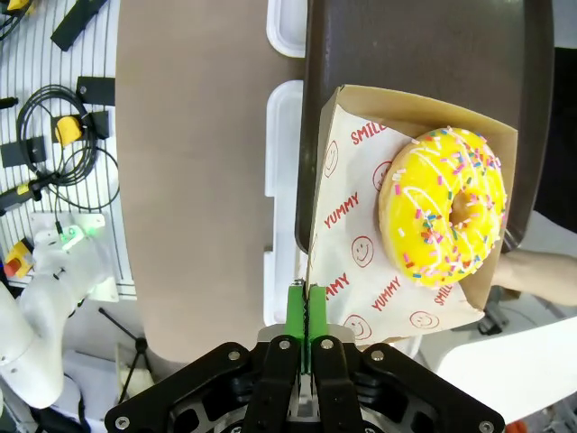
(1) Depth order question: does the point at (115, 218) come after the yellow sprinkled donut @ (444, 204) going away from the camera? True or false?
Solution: True
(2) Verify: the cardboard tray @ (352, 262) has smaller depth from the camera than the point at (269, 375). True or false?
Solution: False
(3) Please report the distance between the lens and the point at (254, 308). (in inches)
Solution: Roughly 24.1 inches
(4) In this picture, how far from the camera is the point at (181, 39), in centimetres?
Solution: Roughly 43.2 centimetres
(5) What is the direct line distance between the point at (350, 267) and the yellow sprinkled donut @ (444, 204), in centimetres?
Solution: Roughly 6.5 centimetres
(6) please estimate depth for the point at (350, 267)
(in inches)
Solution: Roughly 7.4 inches
